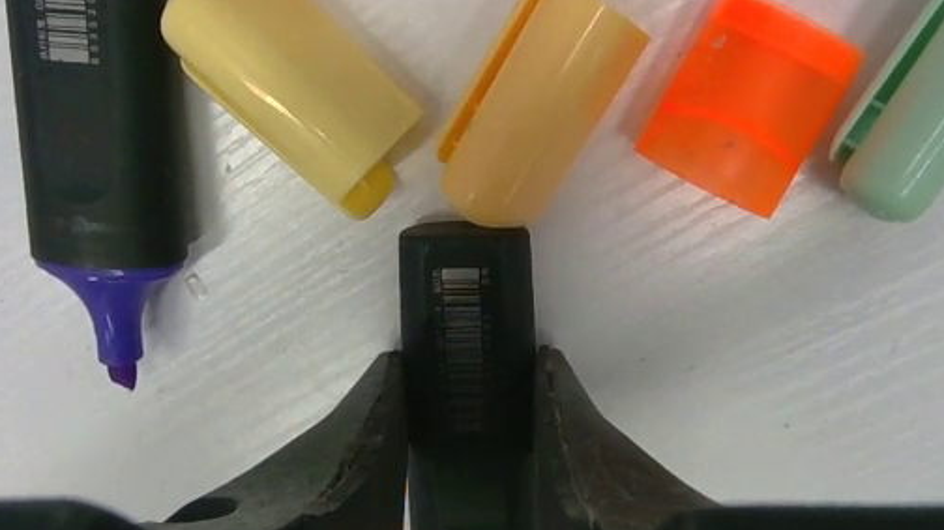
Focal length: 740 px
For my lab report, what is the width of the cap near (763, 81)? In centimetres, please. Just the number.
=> 2.5
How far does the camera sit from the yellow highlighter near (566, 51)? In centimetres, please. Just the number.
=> 11.2
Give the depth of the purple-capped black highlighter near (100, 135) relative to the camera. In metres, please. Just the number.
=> 0.123
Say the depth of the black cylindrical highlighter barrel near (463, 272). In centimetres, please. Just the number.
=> 13.2
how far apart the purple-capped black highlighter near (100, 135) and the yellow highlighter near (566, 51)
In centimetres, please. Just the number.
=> 7.8
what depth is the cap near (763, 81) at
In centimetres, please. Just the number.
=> 11.7
